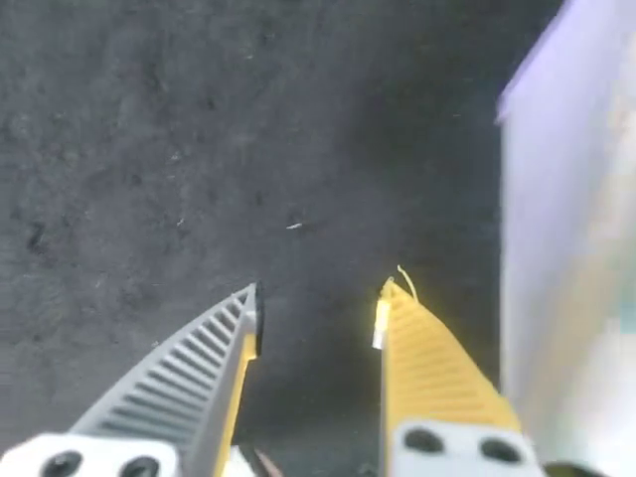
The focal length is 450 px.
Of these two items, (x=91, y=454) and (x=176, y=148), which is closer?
(x=91, y=454)

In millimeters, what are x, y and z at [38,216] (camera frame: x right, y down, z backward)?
(-107, -6, -181)

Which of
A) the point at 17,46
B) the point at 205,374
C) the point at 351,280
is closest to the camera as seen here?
the point at 205,374

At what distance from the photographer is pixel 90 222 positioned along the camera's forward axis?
7.14 inches

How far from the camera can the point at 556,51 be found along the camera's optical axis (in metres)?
0.148

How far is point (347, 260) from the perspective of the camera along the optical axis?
0.190m

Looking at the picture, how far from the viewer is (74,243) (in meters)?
0.186

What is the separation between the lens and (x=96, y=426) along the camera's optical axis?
3.09 inches

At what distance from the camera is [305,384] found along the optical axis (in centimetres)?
22.5

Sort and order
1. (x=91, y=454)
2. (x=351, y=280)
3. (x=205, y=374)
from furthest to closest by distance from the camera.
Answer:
(x=351, y=280), (x=205, y=374), (x=91, y=454)

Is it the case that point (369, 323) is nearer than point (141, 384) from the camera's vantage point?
No

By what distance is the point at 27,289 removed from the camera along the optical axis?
199 mm

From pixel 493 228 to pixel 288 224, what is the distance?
0.082 m

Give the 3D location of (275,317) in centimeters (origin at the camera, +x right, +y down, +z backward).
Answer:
(-1.4, 3.9, -20.5)

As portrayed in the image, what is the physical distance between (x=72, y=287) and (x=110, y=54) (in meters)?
0.103

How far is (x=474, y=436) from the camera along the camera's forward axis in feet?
0.252

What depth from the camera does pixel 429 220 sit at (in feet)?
0.590

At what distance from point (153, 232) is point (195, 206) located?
22mm

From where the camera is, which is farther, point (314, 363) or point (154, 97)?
point (314, 363)

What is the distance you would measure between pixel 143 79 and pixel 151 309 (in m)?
0.101

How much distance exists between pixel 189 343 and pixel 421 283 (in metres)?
0.119

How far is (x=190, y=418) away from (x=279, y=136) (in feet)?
0.353

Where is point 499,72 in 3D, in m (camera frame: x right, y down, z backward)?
(0.064, -0.054, -0.152)
